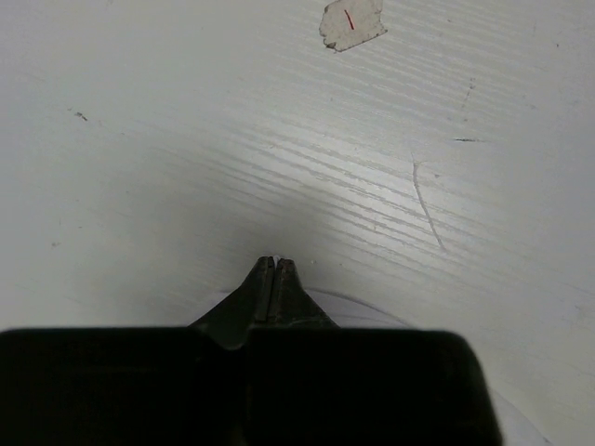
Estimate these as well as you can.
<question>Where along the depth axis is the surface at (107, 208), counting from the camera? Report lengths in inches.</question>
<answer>6.2 in</answer>
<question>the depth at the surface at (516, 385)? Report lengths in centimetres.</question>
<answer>15.4 cm</answer>
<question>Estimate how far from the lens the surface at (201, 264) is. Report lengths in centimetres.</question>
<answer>15.7 cm</answer>
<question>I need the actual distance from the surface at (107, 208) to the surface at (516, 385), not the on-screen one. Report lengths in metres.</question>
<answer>0.191 m</answer>
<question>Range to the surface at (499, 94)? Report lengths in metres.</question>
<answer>0.150 m</answer>
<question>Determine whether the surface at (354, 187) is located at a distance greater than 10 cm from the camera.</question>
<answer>yes</answer>
